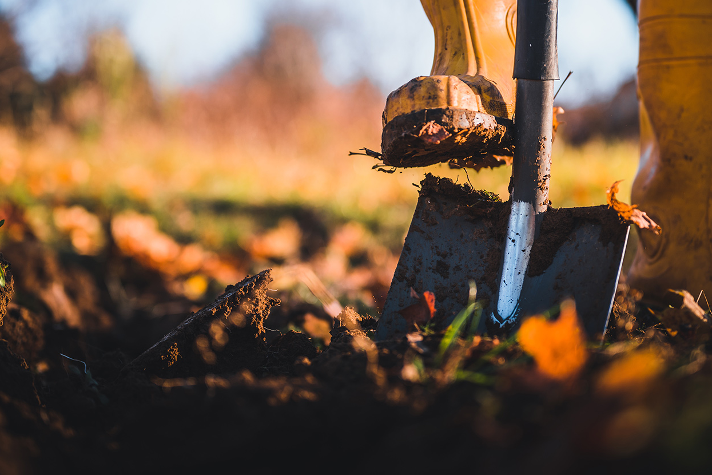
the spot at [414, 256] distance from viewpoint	0.562 m
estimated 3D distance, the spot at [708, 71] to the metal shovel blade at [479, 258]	0.292 m
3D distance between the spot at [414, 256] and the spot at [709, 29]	0.355 m
